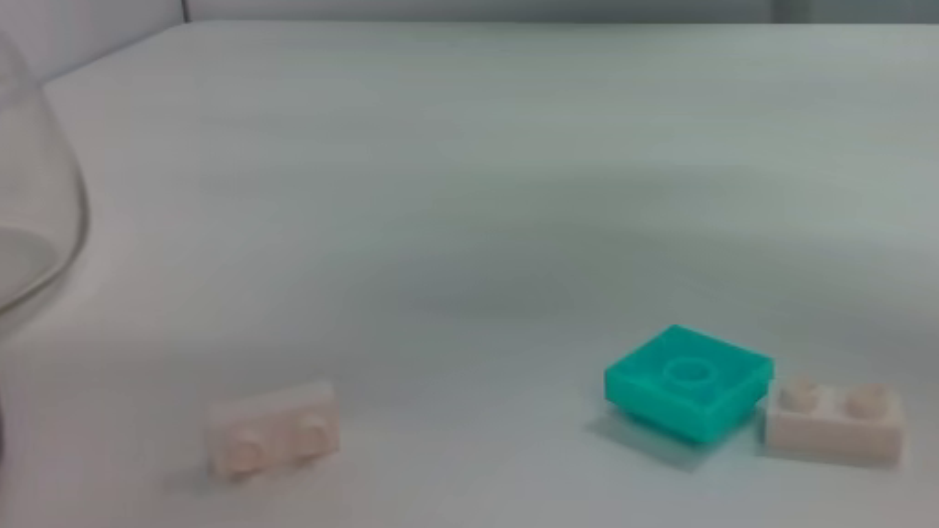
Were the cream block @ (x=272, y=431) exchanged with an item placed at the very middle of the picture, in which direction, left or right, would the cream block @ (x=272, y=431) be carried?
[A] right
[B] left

A

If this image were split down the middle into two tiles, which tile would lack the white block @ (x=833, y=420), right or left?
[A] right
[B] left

B

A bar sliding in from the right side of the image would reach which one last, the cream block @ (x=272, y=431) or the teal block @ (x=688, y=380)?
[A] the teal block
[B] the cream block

B

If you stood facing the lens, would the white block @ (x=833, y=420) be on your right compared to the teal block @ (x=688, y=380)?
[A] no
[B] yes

A

